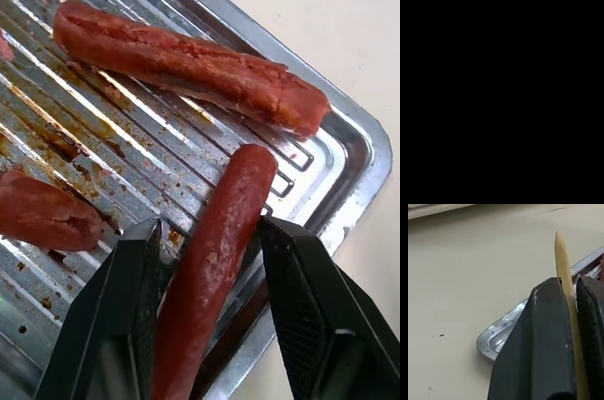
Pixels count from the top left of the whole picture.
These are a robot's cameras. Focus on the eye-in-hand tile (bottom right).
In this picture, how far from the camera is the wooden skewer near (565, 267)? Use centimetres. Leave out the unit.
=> 11.1
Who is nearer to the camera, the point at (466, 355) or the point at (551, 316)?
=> point at (551, 316)
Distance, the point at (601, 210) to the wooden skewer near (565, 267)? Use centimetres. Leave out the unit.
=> 40.6
